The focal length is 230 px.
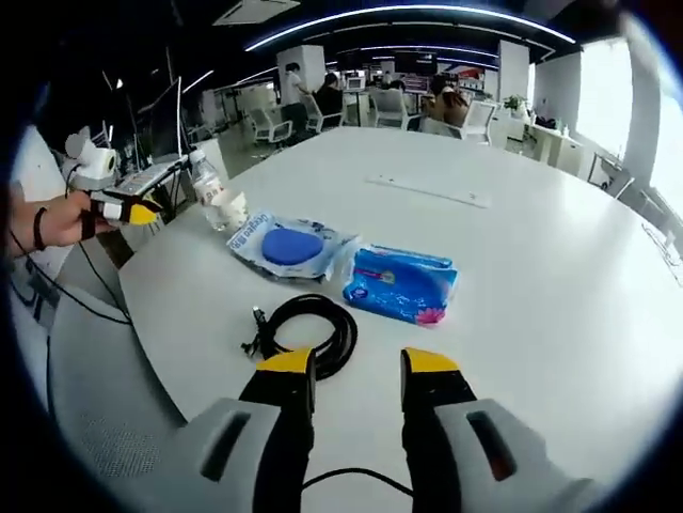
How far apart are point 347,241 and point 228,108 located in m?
5.76

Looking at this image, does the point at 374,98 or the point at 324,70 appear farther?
the point at 324,70

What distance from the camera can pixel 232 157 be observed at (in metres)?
3.49

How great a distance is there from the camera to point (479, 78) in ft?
11.68

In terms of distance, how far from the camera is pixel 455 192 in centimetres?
45.6

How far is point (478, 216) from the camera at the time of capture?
0.39 meters

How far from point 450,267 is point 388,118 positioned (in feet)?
8.50

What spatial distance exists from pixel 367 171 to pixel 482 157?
1.447 ft

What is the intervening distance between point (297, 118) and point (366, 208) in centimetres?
321.3

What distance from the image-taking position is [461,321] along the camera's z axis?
23.3 centimetres

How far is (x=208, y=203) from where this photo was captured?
0.37 metres

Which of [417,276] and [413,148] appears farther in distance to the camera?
[413,148]

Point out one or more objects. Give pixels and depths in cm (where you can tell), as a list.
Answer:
- table (555,278)
- tissue pack (400,284): 27.2 cm
- bottle (205,183): 35.1 cm
- cup (227,210): 34.0 cm
- disc packet (288,246): 34.3 cm
- black cable (304,327)

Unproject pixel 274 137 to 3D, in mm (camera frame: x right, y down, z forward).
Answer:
(-1066, -1552, 2703)

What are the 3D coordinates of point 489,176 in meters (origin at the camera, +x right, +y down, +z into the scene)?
(0.384, -0.205, 0.524)

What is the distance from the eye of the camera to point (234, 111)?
13.373 ft

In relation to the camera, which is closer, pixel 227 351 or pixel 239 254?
pixel 227 351

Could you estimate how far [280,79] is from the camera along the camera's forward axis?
8.973 feet
